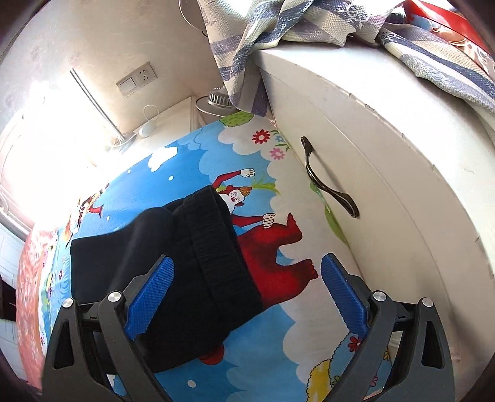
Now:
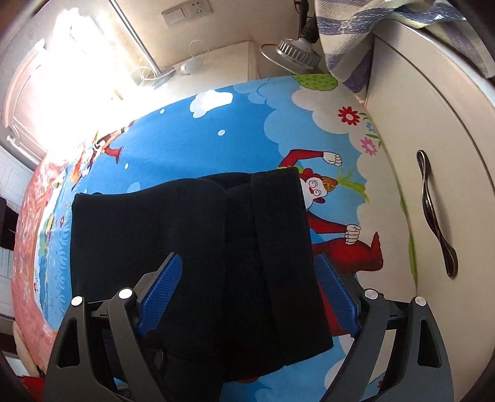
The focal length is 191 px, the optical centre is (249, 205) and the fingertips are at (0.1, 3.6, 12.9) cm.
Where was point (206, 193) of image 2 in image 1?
[158, 217]
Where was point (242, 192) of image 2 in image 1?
[179, 210]
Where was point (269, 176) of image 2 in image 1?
[194, 194]
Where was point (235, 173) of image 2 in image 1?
[176, 200]
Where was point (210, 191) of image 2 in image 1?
[161, 214]
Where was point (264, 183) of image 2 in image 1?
[192, 200]
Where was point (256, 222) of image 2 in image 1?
[190, 229]
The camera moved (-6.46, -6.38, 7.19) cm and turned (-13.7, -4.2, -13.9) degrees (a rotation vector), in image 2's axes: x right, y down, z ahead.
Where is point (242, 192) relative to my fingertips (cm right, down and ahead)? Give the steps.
Match in image 1: (179, 210)
Lens distortion: too large to triangulate
Depth ≈ 17.9 cm
Right of the camera = (x - centre x) * depth / focal length = (242 - 249) * 17.9 / 191 = -0.7 cm
Down from the camera = (y - centre y) * depth / focal length = (192 - 205) * 17.9 / 191 = -1.2 cm
From the fingertips = (right, down, depth) - fingertips = (-0.7, -1.2, 17.9) - (0.1, 3.6, 12.9) = (-0.8, -4.8, 5.0) cm
Would the fingertips close on that exact spot? no
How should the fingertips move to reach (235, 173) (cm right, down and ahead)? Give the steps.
Match in image 1: (176, 200)
Lens distortion: too large to triangulate
Depth ≈ 19.9 cm
Right of the camera = (x - centre x) * depth / focal length = (235 - 249) * 19.9 / 191 = -1.5 cm
Down from the camera = (y - centre y) * depth / focal length = (173 - 205) * 19.9 / 191 = -3.3 cm
From the fingertips = (right, down, depth) - fingertips = (-1.5, -3.3, 19.9) - (0.1, 3.6, 12.9) = (-1.6, -6.9, 7.0) cm
Would the fingertips close on that exact spot? no
